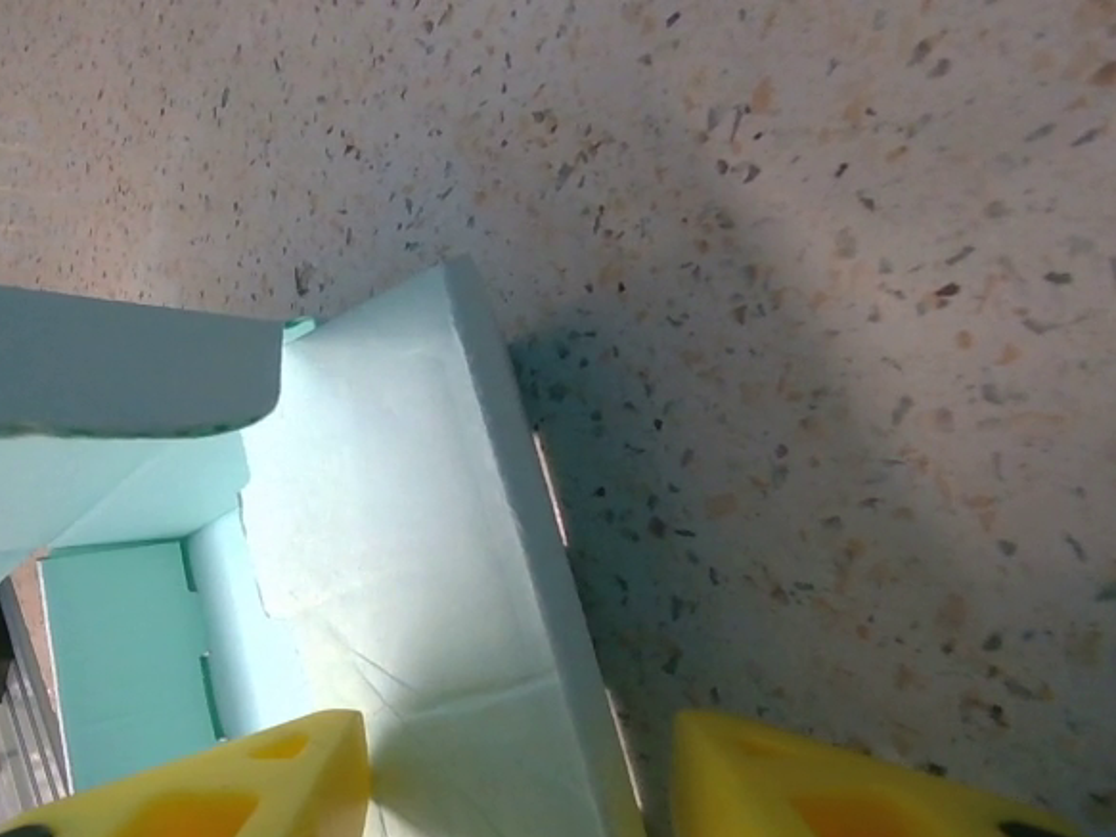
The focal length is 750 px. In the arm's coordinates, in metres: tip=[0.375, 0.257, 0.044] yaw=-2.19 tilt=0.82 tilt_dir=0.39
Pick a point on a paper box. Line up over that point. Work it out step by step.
Paper box: at (410, 498)
Going straight down, the gripper lands at: (517, 745)
Offset right in the picture: about -0.015 m
Offset up in the picture: about 0.030 m
Picture right, in the arm's axes = (cos(yaw), sin(yaw)) = (cos(-2.19), sin(-2.19)) = (-0.580, -0.814)
Picture up, in the arm's axes = (-sin(yaw), cos(yaw)) = (0.814, -0.580)
Move = offset right * picture right + offset up * picture up = -0.015 * (-0.580, -0.814) + 0.030 * (0.814, -0.580) = (0.033, -0.005) m
New position = tip + move = (0.375, 0.257) + (0.033, -0.005) = (0.408, 0.252) m
Distance to move = sqrt(0.033^2 + (-0.005)^2) = 0.033 m
Already lined up (within 0.02 m)? 0.033 >= 0.02, so no
